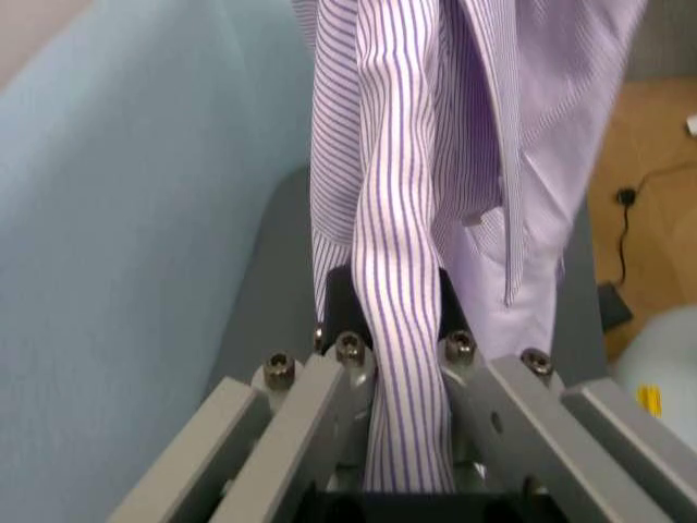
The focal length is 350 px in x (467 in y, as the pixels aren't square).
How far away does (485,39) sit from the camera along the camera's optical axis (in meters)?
0.12

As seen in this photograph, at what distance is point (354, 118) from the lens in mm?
139

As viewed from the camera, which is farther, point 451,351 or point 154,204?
point 154,204

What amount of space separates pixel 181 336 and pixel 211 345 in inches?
2.99

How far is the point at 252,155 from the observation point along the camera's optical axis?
0.73 metres

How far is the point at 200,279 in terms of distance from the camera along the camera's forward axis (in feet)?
1.97

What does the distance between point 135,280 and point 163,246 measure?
0.192ft

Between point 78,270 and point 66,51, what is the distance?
21.0 centimetres

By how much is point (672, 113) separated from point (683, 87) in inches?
5.00

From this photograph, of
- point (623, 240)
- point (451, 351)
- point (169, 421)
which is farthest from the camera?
point (623, 240)

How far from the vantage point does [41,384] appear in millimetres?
372

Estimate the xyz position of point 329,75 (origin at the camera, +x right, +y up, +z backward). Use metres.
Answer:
(-0.006, 0.056, -0.139)

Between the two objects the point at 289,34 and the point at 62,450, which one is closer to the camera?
the point at 62,450

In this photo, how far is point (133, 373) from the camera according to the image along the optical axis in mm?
482

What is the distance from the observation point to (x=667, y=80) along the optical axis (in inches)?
50.51

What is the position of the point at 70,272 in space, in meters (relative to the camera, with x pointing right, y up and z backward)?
(-0.316, -0.006, -0.402)

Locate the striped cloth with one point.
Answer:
(402,326)

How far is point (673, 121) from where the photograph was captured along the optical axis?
118.4cm
